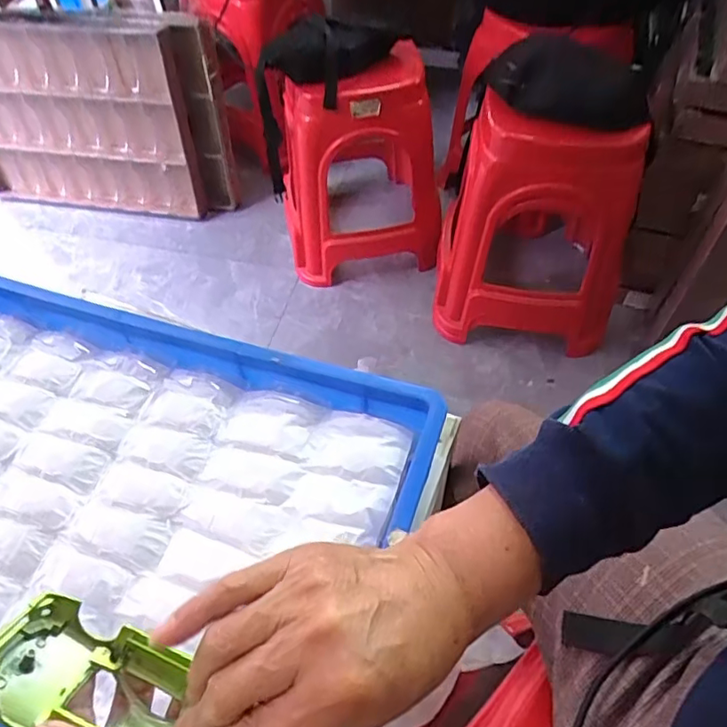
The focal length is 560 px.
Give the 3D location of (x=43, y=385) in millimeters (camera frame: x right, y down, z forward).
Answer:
(-323, 22, 565)

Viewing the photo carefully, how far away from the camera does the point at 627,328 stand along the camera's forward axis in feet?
3.939

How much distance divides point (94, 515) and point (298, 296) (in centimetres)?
97.7

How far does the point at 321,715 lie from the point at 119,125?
64.07 inches

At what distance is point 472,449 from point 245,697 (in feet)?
1.484

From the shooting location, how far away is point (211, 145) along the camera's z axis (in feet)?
4.978

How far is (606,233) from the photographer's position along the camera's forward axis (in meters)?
1.119

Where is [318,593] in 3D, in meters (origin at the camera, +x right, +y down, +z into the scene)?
(-0.019, 0.095, 0.232)

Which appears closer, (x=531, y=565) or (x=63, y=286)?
(x=531, y=565)

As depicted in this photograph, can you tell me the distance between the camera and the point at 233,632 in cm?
22.8

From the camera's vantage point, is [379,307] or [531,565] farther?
[379,307]

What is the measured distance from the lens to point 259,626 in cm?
22.9

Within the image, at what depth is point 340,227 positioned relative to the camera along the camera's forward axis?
65.10 inches

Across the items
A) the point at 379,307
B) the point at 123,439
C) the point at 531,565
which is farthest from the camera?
the point at 379,307

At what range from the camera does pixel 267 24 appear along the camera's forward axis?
160.6 centimetres

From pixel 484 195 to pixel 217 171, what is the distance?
827 mm

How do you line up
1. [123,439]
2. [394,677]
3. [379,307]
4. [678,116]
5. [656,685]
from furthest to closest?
[379,307], [678,116], [123,439], [656,685], [394,677]

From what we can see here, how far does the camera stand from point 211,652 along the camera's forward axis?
8.98 inches

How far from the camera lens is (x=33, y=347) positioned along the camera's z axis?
601 mm

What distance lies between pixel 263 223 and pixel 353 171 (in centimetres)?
33.4

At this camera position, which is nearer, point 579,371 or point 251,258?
point 579,371

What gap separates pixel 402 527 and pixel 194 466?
0.647 feet

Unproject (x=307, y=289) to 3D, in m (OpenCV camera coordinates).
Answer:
(-0.143, -0.188, 1.421)
